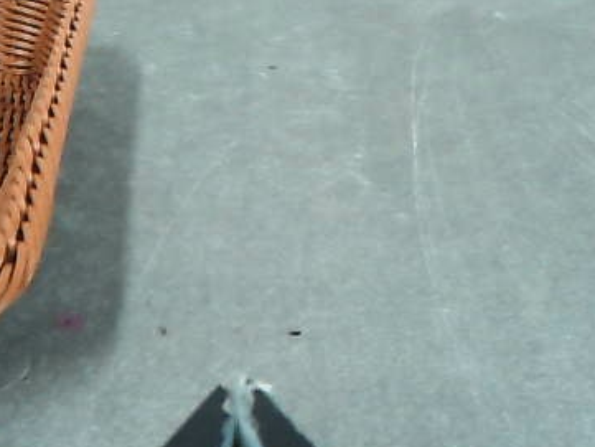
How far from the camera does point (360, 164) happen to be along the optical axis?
40.7 centimetres

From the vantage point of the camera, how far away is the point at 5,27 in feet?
1.336

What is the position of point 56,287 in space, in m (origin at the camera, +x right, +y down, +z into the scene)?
(-0.099, 0.026, 0.299)

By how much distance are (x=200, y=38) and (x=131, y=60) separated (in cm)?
6.0

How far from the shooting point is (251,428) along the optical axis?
0.355 feet

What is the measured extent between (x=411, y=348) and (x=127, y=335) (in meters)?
0.113

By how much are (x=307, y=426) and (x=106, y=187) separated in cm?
16.6

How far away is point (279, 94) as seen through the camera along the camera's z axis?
460 mm

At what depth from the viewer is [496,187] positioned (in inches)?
15.84

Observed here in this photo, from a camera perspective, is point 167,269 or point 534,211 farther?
point 534,211

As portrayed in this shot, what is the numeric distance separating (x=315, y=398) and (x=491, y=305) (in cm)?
9.9

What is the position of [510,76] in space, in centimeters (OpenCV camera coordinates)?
(14.2, -9.8, 51.7)

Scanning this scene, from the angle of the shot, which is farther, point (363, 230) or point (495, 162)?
point (495, 162)

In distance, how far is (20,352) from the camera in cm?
27.0

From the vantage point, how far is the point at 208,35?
1.688 feet

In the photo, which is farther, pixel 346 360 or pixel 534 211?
pixel 534 211

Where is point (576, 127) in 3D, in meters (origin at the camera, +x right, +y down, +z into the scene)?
(0.167, -0.057, 0.466)

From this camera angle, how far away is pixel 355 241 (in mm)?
351

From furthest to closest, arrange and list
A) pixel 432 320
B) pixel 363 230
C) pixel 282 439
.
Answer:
pixel 363 230, pixel 432 320, pixel 282 439

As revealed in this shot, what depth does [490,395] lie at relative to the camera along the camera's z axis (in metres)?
0.285

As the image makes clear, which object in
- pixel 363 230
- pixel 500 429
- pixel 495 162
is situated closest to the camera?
pixel 500 429

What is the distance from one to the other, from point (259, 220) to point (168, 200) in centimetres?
4.6

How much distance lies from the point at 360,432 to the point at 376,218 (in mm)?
131
